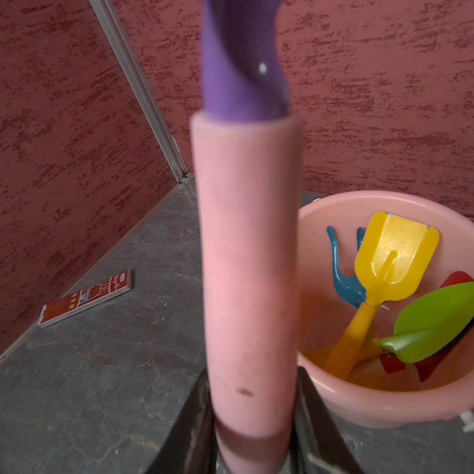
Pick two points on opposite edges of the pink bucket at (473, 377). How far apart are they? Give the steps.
Actual size ≈ 20.0 cm
Edges: (412, 422), (414, 196)
Apparent size = √((414 - 412)² + (422 - 196)²) = 226 px
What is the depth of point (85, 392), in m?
0.43
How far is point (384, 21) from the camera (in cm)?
37.5
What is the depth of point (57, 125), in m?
0.59
